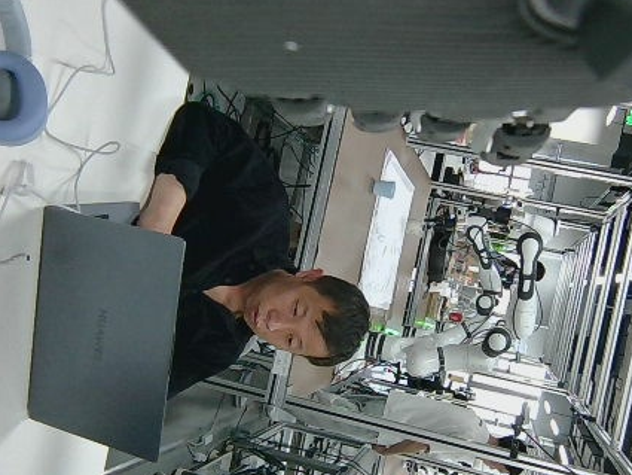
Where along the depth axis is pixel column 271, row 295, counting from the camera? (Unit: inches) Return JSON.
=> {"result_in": 47.6}
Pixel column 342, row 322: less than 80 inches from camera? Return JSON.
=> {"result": true}
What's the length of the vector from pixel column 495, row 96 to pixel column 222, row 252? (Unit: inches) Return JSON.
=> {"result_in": 46.5}
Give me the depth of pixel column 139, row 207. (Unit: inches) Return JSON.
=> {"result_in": 44.3}
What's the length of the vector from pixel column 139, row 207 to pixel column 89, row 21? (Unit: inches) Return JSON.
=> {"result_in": 11.3}
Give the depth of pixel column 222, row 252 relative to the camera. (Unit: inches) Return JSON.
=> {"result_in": 49.9}
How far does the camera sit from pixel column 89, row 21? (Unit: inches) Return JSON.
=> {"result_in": 38.5}
